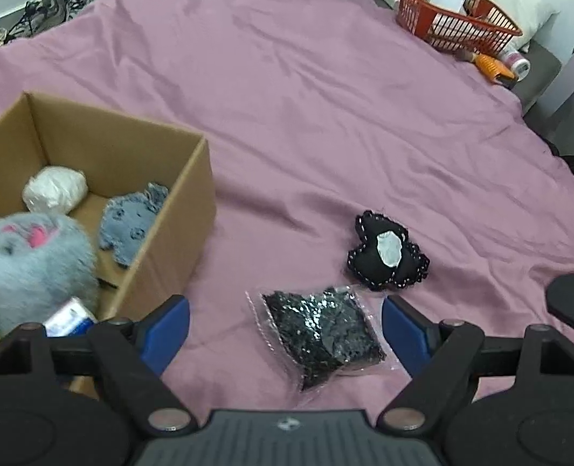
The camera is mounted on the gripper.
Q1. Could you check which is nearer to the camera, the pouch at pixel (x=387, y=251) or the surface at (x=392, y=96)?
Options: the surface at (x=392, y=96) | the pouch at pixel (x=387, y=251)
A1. the pouch at pixel (x=387, y=251)

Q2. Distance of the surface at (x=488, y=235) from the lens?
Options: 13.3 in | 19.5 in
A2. 13.3 in

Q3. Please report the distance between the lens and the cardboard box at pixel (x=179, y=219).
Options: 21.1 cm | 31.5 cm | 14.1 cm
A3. 21.1 cm

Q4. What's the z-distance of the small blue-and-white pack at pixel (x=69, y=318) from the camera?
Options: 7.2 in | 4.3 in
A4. 7.2 in

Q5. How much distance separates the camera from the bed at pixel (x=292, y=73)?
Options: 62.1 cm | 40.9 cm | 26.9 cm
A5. 40.9 cm

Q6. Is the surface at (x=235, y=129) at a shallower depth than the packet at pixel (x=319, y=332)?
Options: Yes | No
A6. No

